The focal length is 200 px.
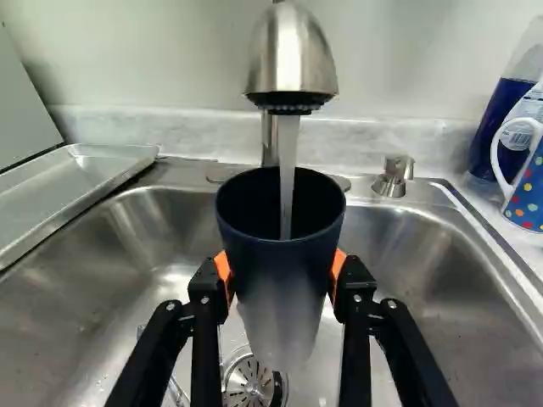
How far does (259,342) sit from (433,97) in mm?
459

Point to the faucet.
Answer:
(291, 55)

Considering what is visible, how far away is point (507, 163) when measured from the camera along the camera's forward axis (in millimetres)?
289

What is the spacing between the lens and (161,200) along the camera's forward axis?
361mm

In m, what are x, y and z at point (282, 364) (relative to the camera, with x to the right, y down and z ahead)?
(0.002, 0.120, 0.160)

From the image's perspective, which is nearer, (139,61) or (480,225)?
(480,225)

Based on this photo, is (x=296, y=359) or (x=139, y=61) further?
(x=139, y=61)

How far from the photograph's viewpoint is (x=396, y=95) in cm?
35.6

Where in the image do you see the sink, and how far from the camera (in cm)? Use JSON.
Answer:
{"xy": [75, 322], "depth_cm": 28.2}

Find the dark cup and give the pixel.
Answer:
(281, 271)

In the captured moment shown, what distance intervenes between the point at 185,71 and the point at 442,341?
60.6 centimetres

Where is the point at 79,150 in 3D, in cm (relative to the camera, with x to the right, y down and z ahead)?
(-44.0, -13.6, 43.7)

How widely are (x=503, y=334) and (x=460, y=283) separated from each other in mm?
70

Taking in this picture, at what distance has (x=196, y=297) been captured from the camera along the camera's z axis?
12.0 centimetres

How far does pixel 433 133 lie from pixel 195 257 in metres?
0.51

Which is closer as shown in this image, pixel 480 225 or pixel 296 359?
pixel 296 359

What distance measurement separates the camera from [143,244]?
0.38 meters

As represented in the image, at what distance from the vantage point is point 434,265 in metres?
0.29

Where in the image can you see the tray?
(75, 192)

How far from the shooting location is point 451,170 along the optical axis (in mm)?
389

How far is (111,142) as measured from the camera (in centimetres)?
45.3
